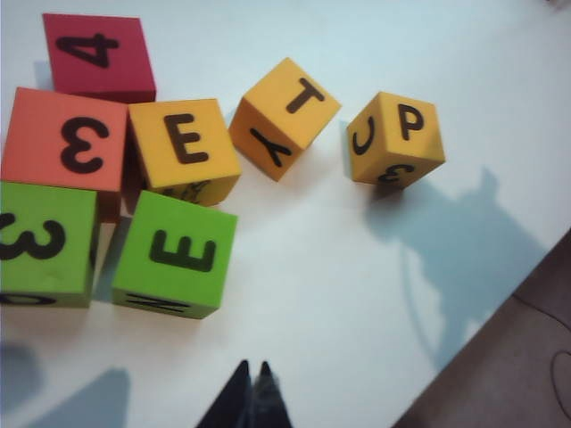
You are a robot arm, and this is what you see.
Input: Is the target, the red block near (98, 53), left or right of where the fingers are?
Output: left
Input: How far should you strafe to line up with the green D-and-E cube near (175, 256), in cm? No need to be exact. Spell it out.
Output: left five centimetres
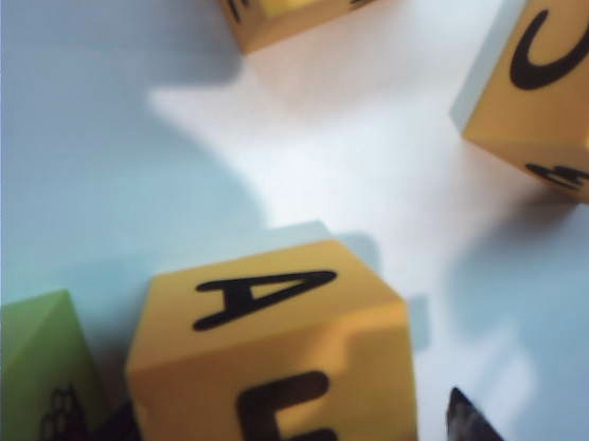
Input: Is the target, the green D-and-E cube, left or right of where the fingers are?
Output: left
